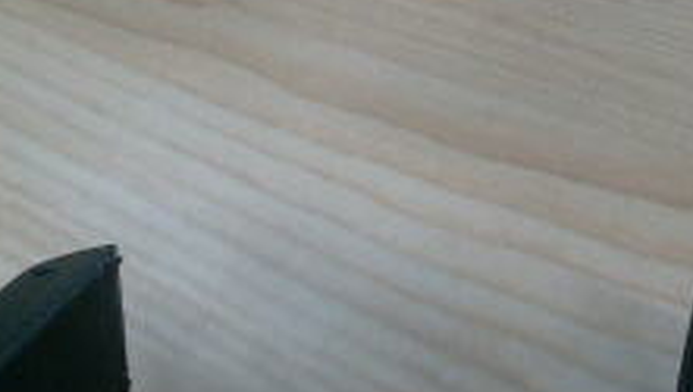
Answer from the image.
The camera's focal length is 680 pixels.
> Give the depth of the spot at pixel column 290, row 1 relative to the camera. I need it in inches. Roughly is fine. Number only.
7
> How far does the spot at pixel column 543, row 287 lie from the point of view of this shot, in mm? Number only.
130
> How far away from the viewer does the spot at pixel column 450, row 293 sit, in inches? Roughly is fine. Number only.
5
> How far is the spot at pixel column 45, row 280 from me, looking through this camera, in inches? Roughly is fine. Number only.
3
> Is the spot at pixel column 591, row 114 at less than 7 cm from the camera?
No.
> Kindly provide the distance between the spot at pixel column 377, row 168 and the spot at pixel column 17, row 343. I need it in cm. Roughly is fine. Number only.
9
